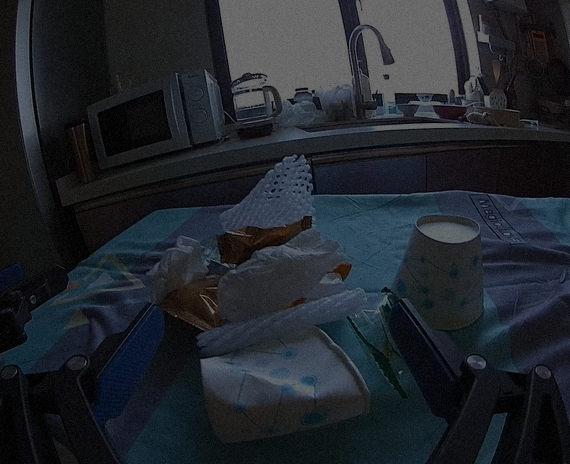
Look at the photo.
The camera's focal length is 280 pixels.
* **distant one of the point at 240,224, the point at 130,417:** point at 240,224
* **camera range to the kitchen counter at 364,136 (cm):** 66.9
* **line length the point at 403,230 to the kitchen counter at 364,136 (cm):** 41.0
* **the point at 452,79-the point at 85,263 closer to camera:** point at 85,263
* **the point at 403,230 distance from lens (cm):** 34.2
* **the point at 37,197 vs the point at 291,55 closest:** point at 37,197
